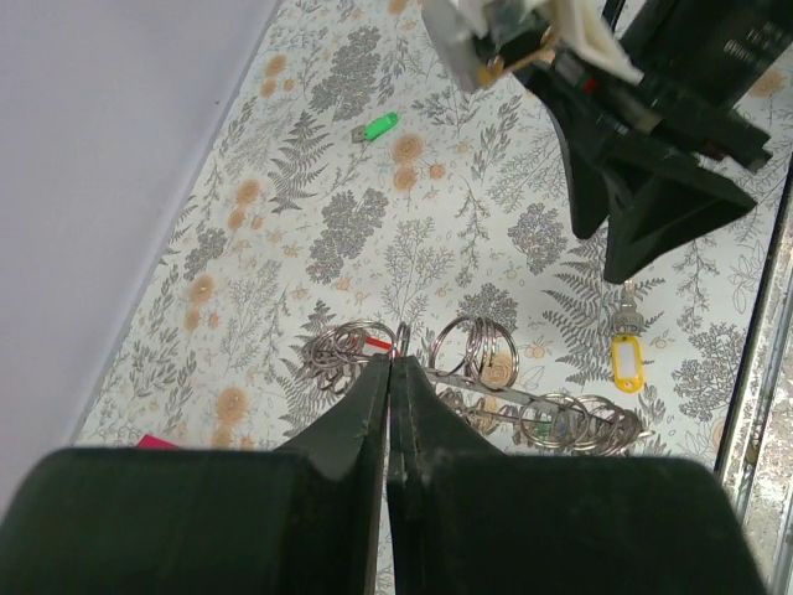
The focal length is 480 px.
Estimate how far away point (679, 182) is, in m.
0.214
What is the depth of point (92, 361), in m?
0.678
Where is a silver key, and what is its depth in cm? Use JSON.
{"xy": [626, 321], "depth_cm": 41.4}
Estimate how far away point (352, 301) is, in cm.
53.6
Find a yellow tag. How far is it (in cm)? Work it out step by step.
Location: (626, 352)
Opposite edges: (624, 335), (630, 392)
Apparent size = √((630 - 624)² + (392 - 335)²) = 57 px
True size ≈ 4.8 cm
Depth = focal length · true size / apparent size = 480 · 4.8 / 57 = 40.4 cm
